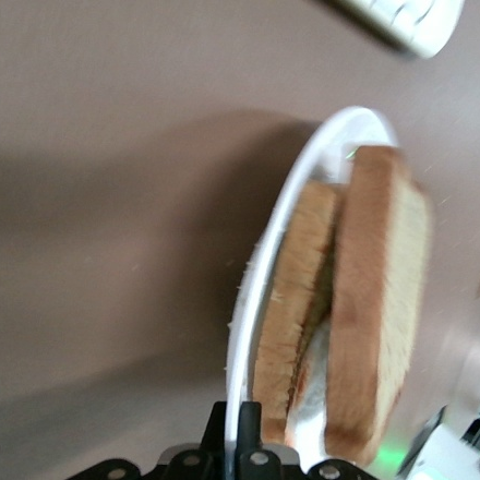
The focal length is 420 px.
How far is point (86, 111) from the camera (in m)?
0.130
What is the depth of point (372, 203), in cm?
16.4
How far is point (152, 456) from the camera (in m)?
0.203
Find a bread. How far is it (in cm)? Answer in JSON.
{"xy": [300, 295], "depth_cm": 17.6}
